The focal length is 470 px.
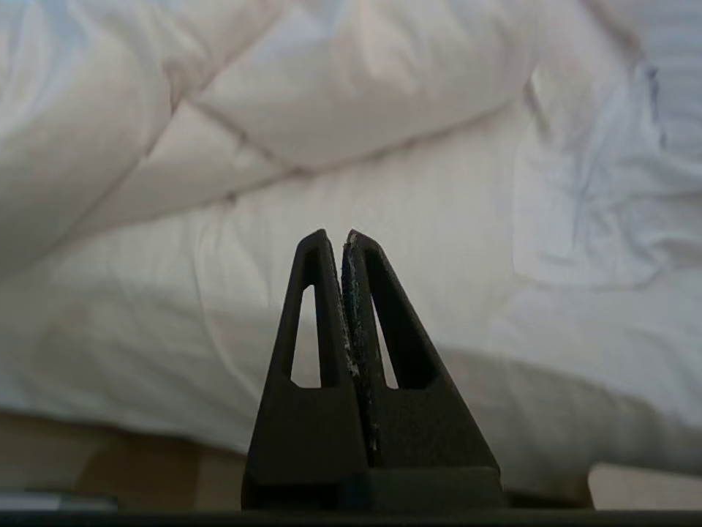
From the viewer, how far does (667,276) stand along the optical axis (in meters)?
0.460

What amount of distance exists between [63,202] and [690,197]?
538 mm

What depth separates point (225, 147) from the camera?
428 mm

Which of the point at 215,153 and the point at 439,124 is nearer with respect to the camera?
the point at 215,153

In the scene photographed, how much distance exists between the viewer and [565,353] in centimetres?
42.2

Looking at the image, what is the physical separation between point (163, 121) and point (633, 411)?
471 mm

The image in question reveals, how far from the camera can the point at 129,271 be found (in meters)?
0.409

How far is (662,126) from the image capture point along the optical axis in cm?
47.3

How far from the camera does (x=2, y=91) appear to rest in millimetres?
316

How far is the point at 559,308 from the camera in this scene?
43.9cm

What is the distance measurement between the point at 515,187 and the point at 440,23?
18.2cm

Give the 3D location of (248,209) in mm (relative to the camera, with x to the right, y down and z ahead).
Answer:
(-101, -52, 455)

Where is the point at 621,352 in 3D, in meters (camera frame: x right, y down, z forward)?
(0.229, 0.076, 0.426)

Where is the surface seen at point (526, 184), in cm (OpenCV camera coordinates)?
(18.3, -8.3, 52.0)

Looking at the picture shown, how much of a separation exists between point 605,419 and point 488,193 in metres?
0.235

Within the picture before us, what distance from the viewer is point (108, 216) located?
40.3 centimetres

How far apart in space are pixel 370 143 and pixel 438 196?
8.8cm

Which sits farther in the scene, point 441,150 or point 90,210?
point 441,150

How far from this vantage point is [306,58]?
1.386 ft

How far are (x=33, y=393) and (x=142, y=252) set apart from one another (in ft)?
0.790
